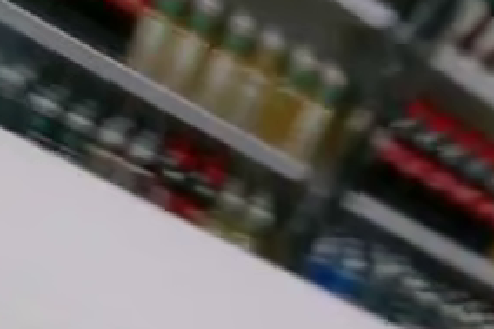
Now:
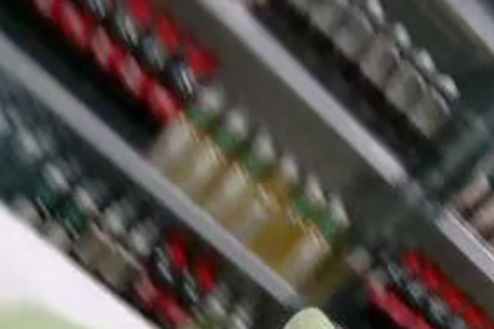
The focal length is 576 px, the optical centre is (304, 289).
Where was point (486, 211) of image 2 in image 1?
[484, 38]
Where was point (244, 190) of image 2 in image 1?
[231, 74]
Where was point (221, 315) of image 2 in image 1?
[239, 206]
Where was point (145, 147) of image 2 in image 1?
[121, 50]
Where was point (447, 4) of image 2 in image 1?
out of view
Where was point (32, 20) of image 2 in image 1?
out of view
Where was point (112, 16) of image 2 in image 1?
out of view
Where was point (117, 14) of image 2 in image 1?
out of view
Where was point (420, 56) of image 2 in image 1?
out of view
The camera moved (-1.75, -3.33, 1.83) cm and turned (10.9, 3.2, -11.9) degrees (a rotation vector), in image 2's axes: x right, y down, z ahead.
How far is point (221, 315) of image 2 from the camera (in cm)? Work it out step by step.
In image 1: (239, 206)
Lens distortion: small
Without the rotation = (239, 206) rotated by (-10.9, -3.2, 11.9) degrees = (214, 300)
Parallax in y = 300 − 315 = -15 px
Pixels from centre = 300 − 289 = 11 px
Depth = (focal length × move down − pixels from centre × move ahead) / parallax = (576 × (-3.33) − 11 × 1.83) / (-15) = (-1918.08 − 20.13) / (-15) = -1938.21 / (-15) = 129.2 cm
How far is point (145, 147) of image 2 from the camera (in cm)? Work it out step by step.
In image 1: (121, 50)
Lens distortion: small
Without the rotation = (121, 50) rotated by (-10.9, -3.2, 11.9) degrees = (138, 133)
Parallax in y = 133 − 147 = -14 px
Pixels from centre = 133 − 289 = -156 px
Depth = (focal length × move down − pixels from centre × move ahead) / parallax = (576 × (-3.33) − (-156) × 1.83) / (-14) = (-1918.08 − (-285.48)) / (-14) = -1632.6 / (-14) = 116.6 cm
